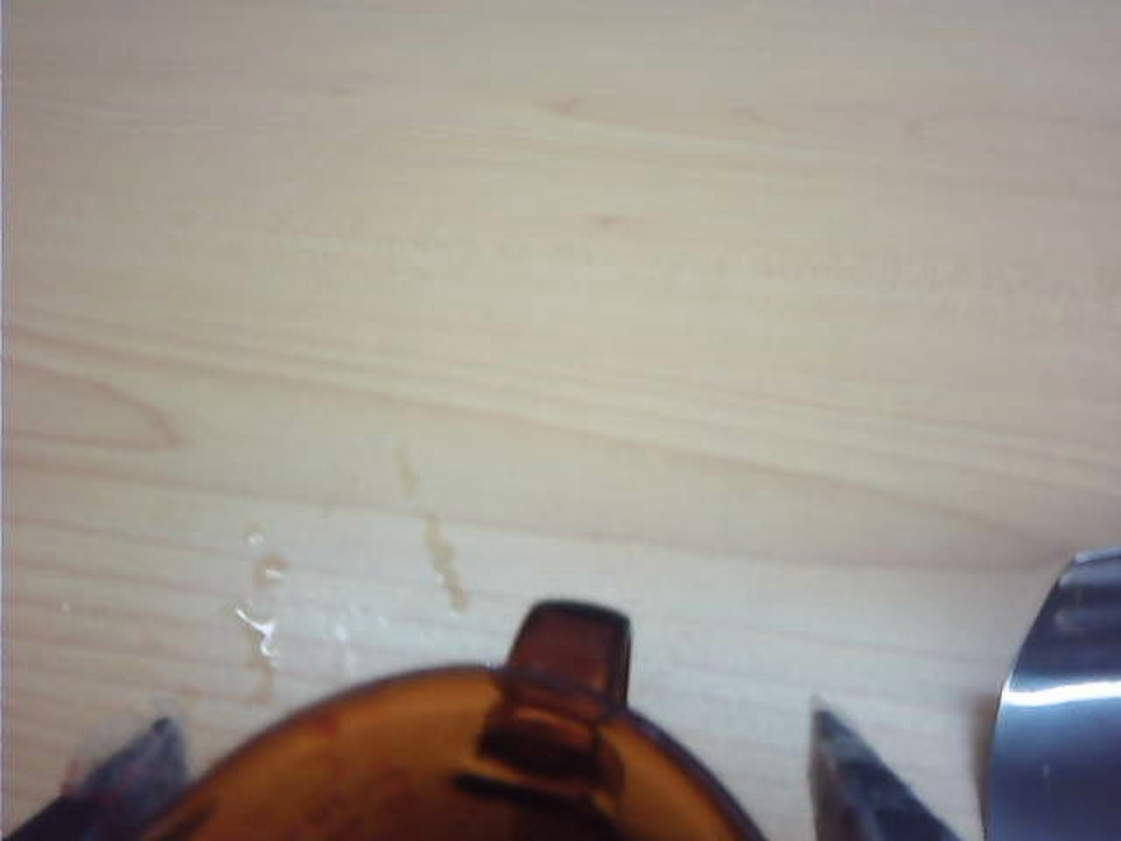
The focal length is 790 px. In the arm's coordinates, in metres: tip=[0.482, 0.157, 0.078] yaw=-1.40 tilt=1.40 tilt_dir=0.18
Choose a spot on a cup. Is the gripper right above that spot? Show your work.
Cup: pixel (456, 771)
Going straight down, the gripper lands at: (496, 728)
Offset right in the picture ≈ -0.002 m
Offset up in the picture ≈ -0.011 m
Picture right, in the arm's axes = (cos(yaw), sin(yaw)) = (cos(-1.40), sin(-1.40)) = (0.170, -0.985)
Picture up, in the arm's axes = (-sin(yaw), cos(yaw)) = (0.985, 0.170)
Move = offset right · picture right + offset up · picture up = -0.002 · (0.170, -0.985) + (-0.011) · (0.985, 0.170) = (-0.011, 0.000) m
Target = tip + move = (0.482, 0.157) + (-0.011, 0.000) = (0.471, 0.157) m
Length of the move = √((-0.011)² + 0.000²) = 0.011 m
Lined up (within 0.02 m)? 0.011 < 0.02, so yes
